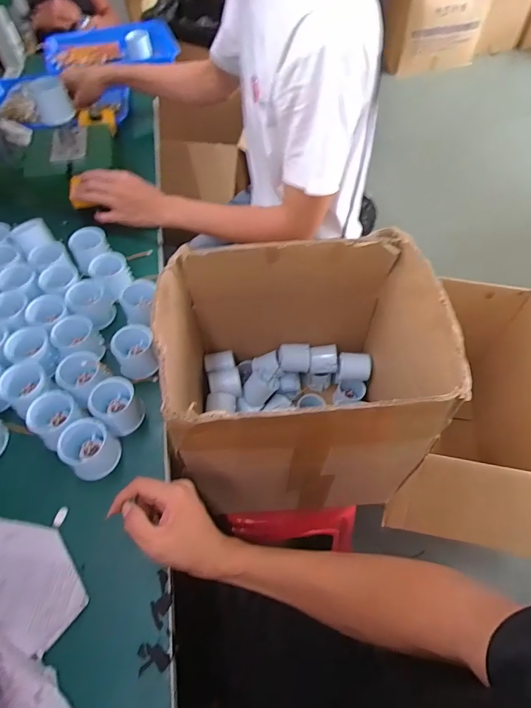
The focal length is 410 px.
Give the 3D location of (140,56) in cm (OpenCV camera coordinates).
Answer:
(-33.9, -80.7, 109.9)

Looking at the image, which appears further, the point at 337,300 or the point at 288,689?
the point at 337,300

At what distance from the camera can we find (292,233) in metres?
0.67

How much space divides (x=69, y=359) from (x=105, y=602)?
286 millimetres

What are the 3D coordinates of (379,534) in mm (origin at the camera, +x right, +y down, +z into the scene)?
(313, 495, 1112)

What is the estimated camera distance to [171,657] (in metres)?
0.39

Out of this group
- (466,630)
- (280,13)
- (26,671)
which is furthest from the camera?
(280,13)

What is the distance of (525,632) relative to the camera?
27.3 cm

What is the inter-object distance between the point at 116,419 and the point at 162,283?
18.1 centimetres

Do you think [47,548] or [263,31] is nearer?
[47,548]

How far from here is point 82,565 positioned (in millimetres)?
441

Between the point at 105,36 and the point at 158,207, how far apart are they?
2.630ft

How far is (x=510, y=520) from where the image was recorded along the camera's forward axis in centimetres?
81.4

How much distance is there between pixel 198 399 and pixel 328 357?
0.26 meters

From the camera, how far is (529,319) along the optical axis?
1004mm

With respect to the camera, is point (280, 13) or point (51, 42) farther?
point (51, 42)

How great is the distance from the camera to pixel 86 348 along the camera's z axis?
0.56 meters

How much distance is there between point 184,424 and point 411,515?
2.077ft

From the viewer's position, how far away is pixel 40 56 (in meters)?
1.16

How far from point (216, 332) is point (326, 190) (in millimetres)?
310

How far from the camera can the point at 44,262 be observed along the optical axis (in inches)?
26.36

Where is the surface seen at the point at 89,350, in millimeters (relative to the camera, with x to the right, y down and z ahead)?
(-244, -5, 562)

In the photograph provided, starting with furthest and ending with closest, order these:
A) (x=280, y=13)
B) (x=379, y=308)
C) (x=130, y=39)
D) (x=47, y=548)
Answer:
(x=130, y=39) > (x=379, y=308) > (x=280, y=13) > (x=47, y=548)
